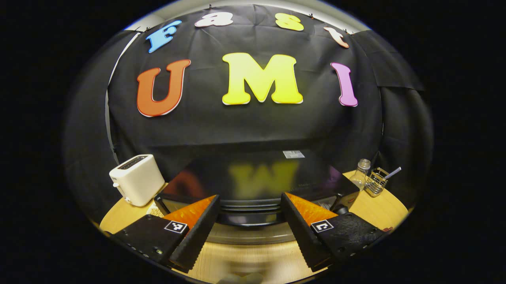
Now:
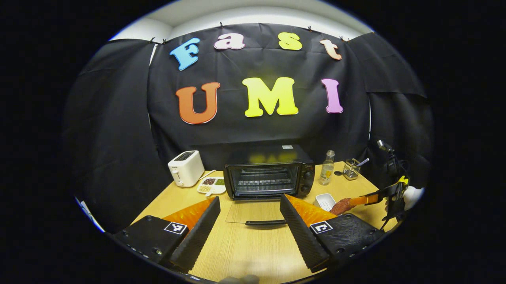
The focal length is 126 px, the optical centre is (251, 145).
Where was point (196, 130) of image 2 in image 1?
[155, 125]
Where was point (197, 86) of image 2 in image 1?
[162, 66]
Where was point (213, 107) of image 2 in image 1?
[177, 91]
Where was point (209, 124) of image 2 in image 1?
[172, 116]
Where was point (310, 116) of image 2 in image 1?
[319, 108]
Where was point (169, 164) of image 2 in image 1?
[111, 173]
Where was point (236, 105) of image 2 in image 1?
[210, 88]
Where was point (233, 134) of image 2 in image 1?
[202, 131]
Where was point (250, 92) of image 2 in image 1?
[233, 70]
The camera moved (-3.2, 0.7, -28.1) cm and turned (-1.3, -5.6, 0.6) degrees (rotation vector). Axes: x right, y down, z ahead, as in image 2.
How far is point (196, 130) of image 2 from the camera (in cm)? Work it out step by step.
Same point in image 1: (155, 125)
Lens distortion: too large to triangulate
Estimated depth ≈ 74.8 cm
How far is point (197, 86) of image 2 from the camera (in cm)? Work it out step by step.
Same point in image 1: (162, 66)
Lens distortion: too large to triangulate
Estimated depth ≈ 68.8 cm
